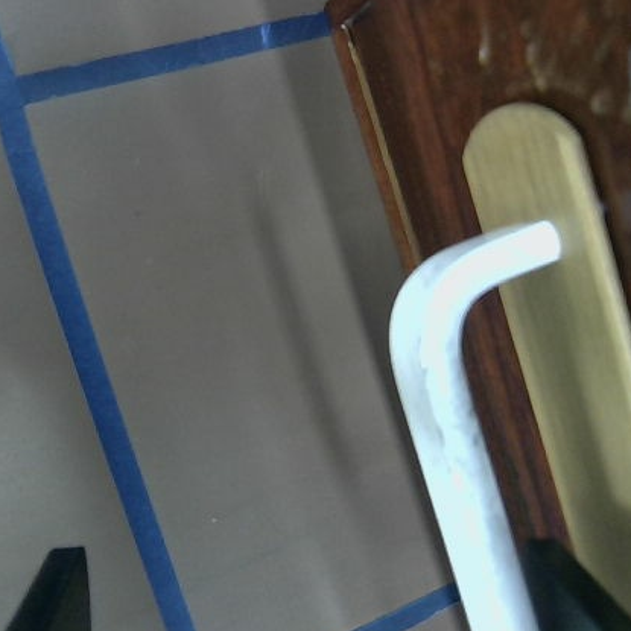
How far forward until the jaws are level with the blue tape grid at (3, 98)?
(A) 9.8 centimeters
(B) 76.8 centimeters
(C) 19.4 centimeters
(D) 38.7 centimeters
(A) 9.8 centimeters
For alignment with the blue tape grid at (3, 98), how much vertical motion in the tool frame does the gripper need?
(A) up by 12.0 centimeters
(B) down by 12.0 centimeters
(A) up by 12.0 centimeters
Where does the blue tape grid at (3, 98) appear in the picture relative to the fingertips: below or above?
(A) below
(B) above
(B) above
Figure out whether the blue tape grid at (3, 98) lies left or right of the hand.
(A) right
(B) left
(B) left
